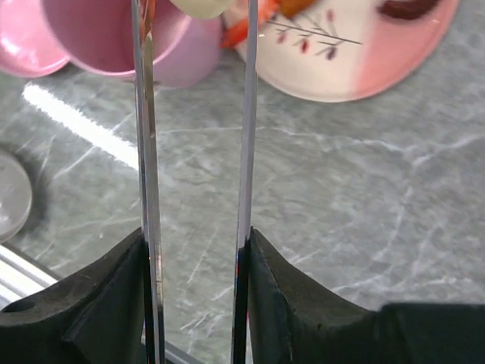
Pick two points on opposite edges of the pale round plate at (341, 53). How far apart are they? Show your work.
True size ~ 16.4 cm
Opposite edges: (262, 29), (446, 29)
Apparent size = 446 - 262 = 184 px
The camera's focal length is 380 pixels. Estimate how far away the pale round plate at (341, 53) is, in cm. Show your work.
Depth = focal length * true size / apparent size = 380 * 16.4 / 184 = 33.9 cm
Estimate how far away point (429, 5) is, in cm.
33.3
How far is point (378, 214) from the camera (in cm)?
39.2
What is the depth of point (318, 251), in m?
0.408
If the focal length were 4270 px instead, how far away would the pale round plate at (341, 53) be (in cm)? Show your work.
Depth = focal length * true size / apparent size = 4270 * 16.4 / 184 = 380.6 cm
